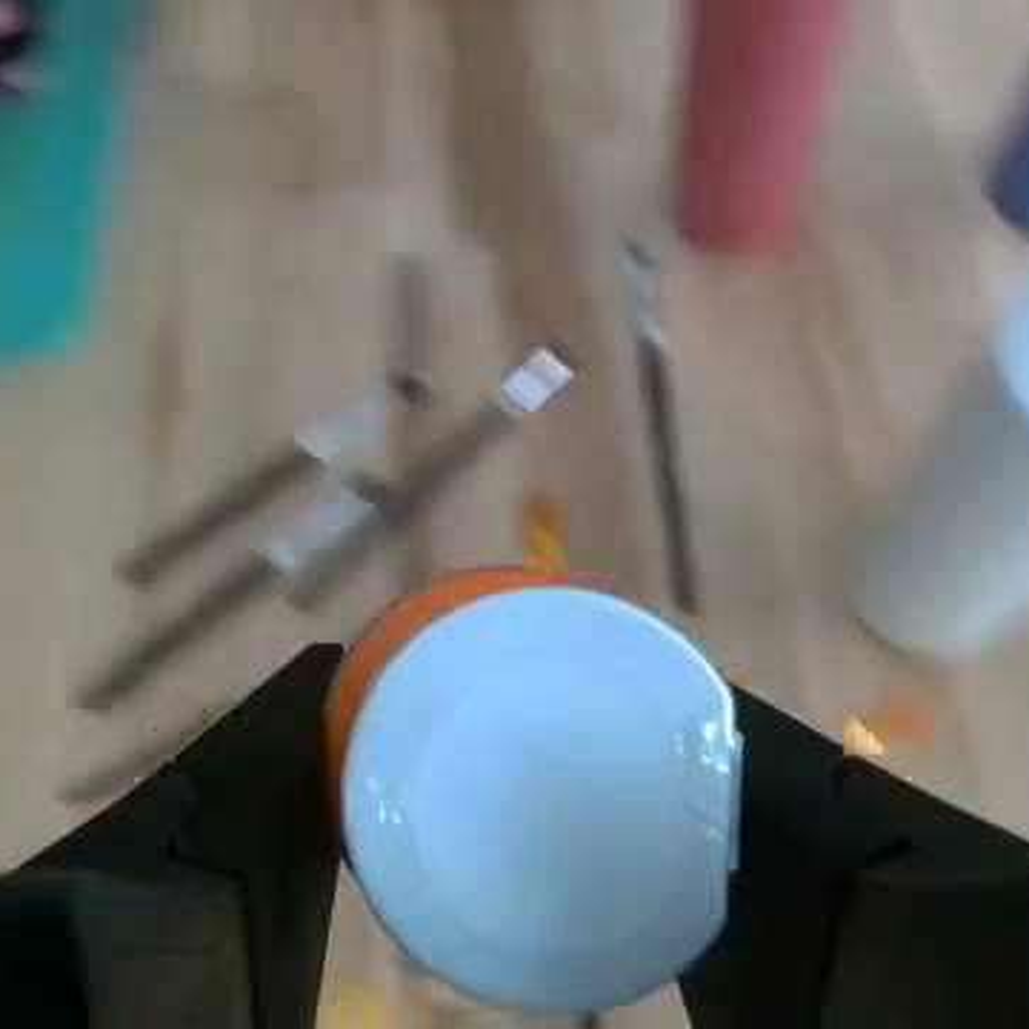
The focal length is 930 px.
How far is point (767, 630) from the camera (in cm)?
30.0
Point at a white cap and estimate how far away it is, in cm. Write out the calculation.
Pixel: (541, 776)
Edge pixels: (343, 783), (736, 813)
Apparent size = sqrt((736 - 343)^2 + (813 - 783)^2) = 394 px
Actual size ≈ 3.0 cm
Depth = focal length * actual size / apparent size = 930 * 3.0 / 394 = 7.1 cm
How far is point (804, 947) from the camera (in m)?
0.063
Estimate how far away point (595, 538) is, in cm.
32.3
